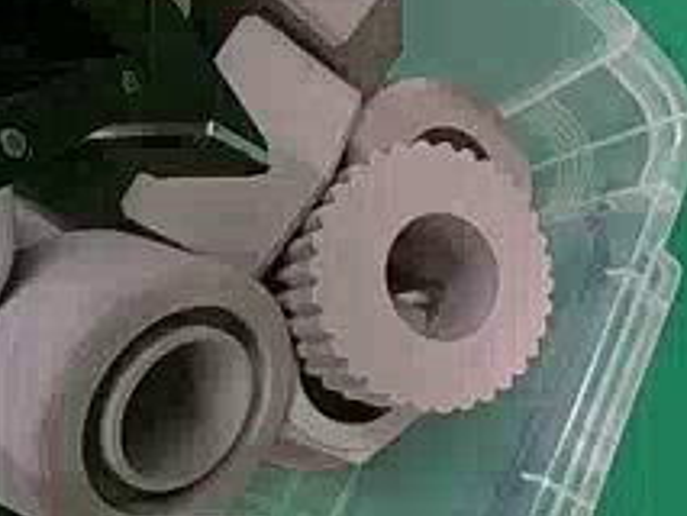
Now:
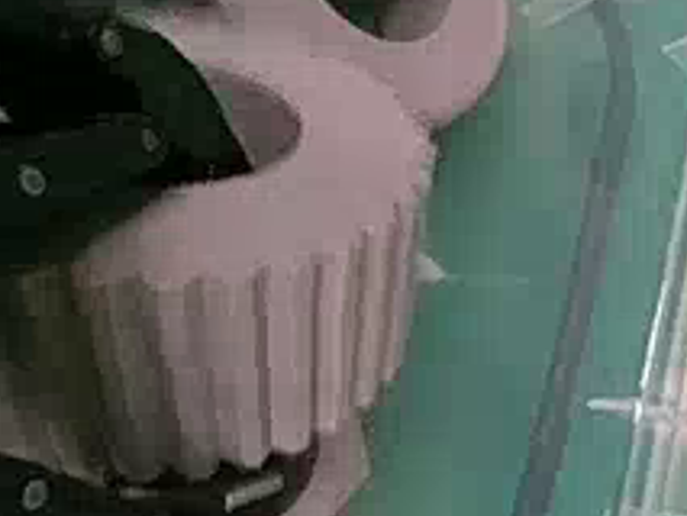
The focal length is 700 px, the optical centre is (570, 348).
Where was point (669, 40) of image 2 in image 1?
[609, 266]
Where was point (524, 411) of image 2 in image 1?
[489, 473]
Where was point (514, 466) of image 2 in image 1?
[477, 505]
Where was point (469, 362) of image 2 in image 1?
[463, 436]
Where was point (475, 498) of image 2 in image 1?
out of view
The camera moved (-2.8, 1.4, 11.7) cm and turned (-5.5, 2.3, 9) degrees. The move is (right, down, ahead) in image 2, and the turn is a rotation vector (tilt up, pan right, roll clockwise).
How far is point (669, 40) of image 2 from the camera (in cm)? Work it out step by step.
Same point in image 1: (609, 266)
Lens distortion: small
Corrected for the turn = (609, 266) rotated by (5.5, -2.3, -9) degrees = (563, 194)
Shift in y = 194 - 40 = 154 px
Pixels from centre = 194 - 348 = -154 px
Depth = (focal length × move down - pixels from centre × move ahead) / shift = (700 × 1.4 - (-154) × 11.7) / 154 = (980 - (-1801.8)) / 154 = 2781.8 / 154 = 18.1 cm
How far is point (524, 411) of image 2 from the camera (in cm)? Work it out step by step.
Same point in image 1: (489, 473)
Lens distortion: small
Corrected for the turn = (489, 473) rotated by (5.5, -2.3, -9) degrees = (477, 418)
Shift in x = 477 - 524 = -47 px
Pixels from centre = 477 - 570 = -93 px
Depth = (focal length × move right - pixels from centre × move ahead) / shift = (700 × (-2.8) - (-93) × 11.7) / (-47) = (-1960 - (-1088.1)) / (-47) = -871.9 / (-47) = 18.6 cm
